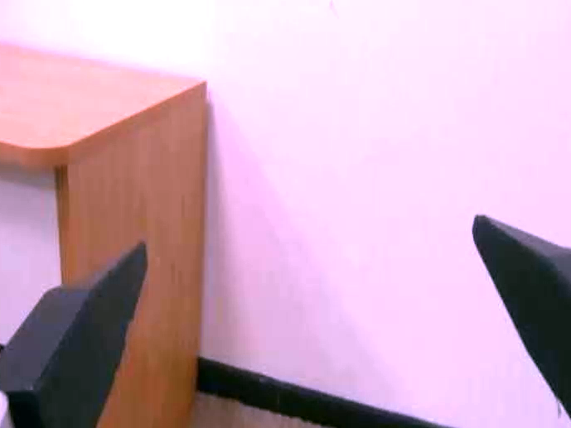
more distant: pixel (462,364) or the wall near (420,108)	pixel (462,364)
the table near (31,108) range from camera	39 cm
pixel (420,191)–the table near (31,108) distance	50 cm
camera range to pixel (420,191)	61 cm
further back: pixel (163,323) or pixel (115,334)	pixel (163,323)
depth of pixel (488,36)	54 cm
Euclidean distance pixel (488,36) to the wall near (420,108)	11 cm
